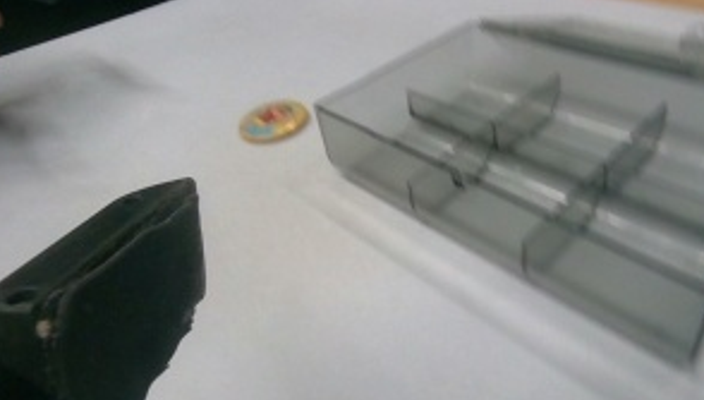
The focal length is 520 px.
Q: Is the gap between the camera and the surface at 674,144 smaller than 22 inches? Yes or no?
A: yes
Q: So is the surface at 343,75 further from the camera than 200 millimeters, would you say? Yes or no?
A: yes
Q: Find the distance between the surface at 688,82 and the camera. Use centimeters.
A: roughly 22.4 centimeters
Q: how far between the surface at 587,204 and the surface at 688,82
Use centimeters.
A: roughly 7.7 centimeters
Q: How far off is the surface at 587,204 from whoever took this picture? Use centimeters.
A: roughly 21.9 centimeters
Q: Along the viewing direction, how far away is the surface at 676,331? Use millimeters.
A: roughly 155 millimeters
